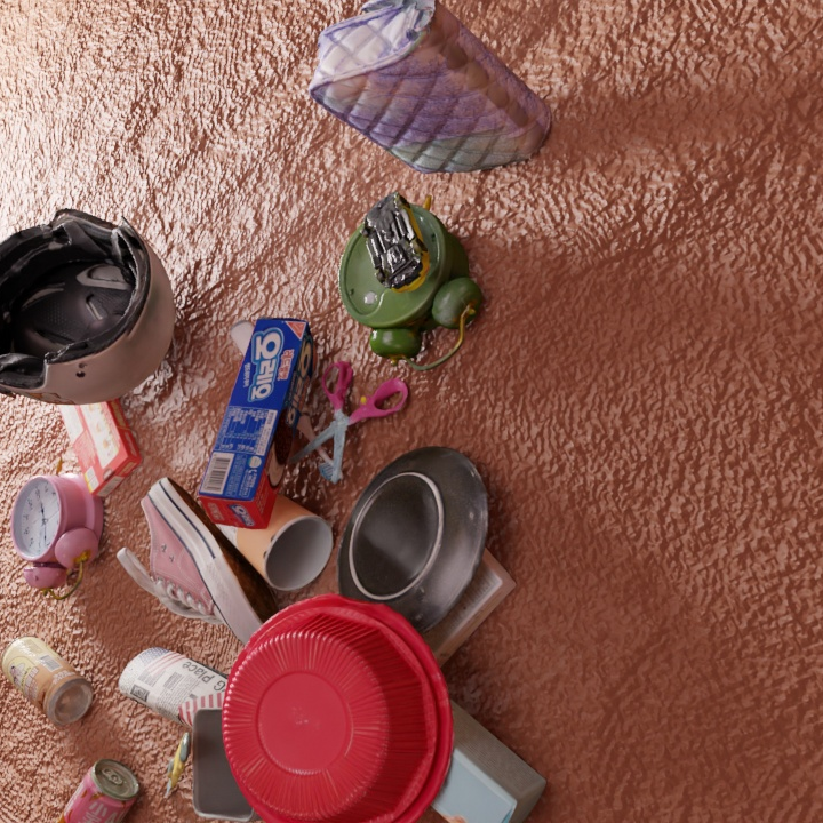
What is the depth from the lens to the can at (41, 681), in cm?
119.2
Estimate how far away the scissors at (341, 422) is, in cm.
98.7
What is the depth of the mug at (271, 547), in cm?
100.7
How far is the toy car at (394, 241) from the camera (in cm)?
91.2
